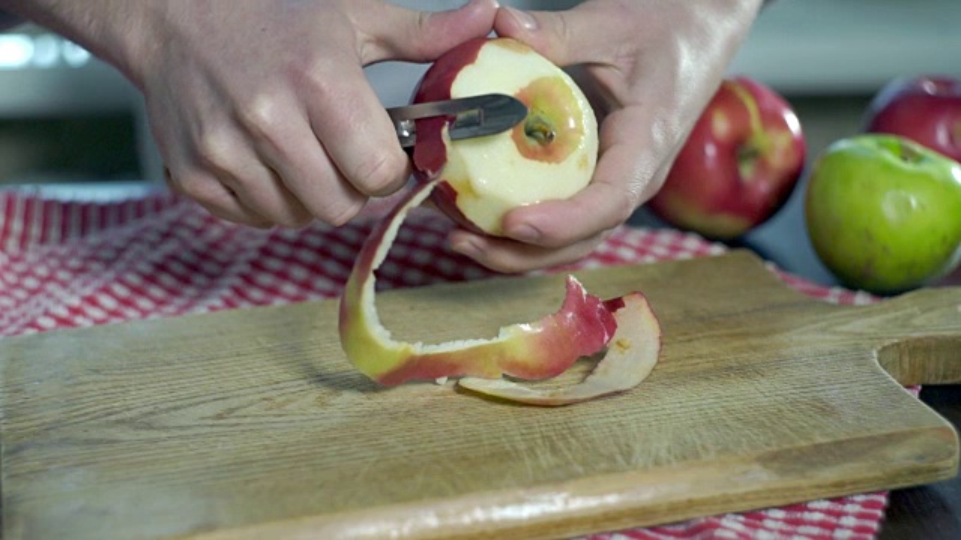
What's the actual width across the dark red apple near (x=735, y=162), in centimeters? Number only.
7.3
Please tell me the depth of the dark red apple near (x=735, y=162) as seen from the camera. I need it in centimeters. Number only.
81.1
